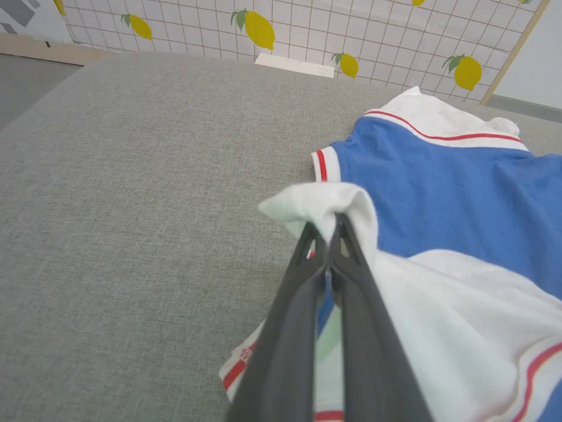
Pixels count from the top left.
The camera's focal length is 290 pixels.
[INFO] the surface at (129, 326) observed depth: 0.16 meters
[INFO] the surface at (105, 390) range from camera: 0.14 meters
[INFO] the surface at (58, 224) camera depth: 0.20 meters
[INFO] line length the surface at (47, 265) to the surface at (105, 390): 0.08 meters
[INFO] the surface at (134, 193) depth value: 0.21 meters
[INFO] spatial distance the surface at (58, 224) to the surface at (129, 326): 0.09 meters
